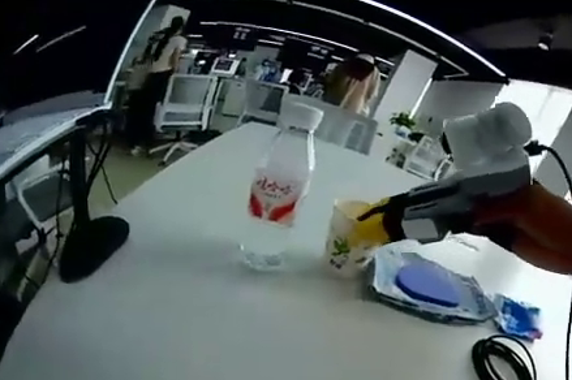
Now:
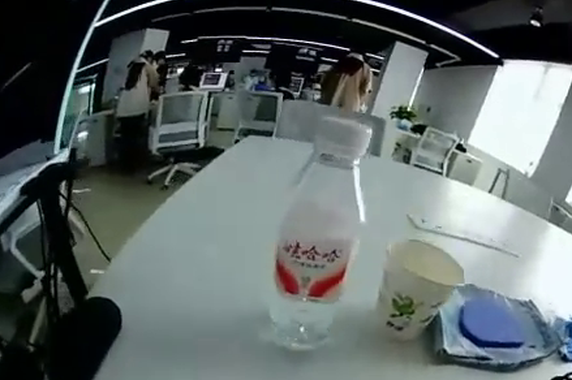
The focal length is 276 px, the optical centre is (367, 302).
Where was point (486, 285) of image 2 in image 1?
[432, 258]
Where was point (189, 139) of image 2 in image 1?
[193, 121]
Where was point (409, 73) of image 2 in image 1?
[417, 82]
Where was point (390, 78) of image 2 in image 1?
[397, 85]
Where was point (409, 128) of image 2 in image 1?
[407, 135]
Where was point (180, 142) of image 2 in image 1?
[184, 122]
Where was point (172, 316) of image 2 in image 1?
[167, 237]
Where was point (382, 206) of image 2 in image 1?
[354, 191]
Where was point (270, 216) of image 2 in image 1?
hidden
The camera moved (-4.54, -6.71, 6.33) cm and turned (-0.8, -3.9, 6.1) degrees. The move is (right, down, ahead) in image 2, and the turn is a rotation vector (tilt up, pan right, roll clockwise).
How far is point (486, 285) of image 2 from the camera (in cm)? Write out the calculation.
Match in image 1: (432, 258)
Lens distortion: too large to triangulate
Depth by eye ≈ 40.7 cm
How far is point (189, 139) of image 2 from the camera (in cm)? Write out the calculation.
Match in image 1: (193, 121)
Lens distortion: too large to triangulate
Depth by eye ≈ 181.3 cm
